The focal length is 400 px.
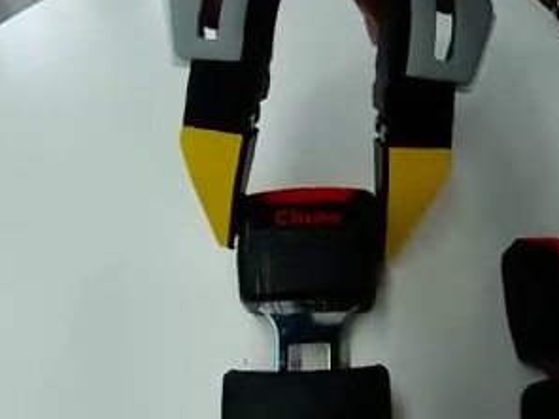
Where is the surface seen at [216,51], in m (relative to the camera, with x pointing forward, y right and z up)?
(0.118, -0.020, 0.050)

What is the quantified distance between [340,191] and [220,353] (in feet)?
0.25

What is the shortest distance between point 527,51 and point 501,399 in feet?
0.80

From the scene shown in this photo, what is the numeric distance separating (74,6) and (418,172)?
19.33 inches

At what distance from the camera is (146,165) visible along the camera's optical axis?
20.8 cm

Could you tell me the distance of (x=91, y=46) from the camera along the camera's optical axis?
317mm

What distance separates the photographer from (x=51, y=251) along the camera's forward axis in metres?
0.19

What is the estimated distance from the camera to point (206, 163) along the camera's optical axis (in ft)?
0.43

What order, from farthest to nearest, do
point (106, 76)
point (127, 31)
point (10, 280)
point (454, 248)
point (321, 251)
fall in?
point (127, 31) → point (106, 76) → point (10, 280) → point (454, 248) → point (321, 251)

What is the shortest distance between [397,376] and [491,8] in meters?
0.13

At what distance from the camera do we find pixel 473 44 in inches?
4.31

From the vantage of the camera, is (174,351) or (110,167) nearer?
(174,351)

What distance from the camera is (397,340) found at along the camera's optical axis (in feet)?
0.45

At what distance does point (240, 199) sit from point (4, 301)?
145 millimetres

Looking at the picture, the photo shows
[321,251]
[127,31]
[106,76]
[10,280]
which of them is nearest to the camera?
[321,251]

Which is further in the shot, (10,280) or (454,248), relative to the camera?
(10,280)

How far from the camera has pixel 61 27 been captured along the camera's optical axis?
0.38m

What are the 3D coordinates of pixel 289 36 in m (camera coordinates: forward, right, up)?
(0.261, 0.006, 0.122)

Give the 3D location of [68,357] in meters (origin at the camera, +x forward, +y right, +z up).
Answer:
(0.152, -0.095, -0.060)

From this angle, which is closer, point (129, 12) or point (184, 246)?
point (184, 246)

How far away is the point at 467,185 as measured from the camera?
6.81 inches

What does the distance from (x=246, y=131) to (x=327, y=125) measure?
86 millimetres

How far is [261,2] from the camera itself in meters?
0.12
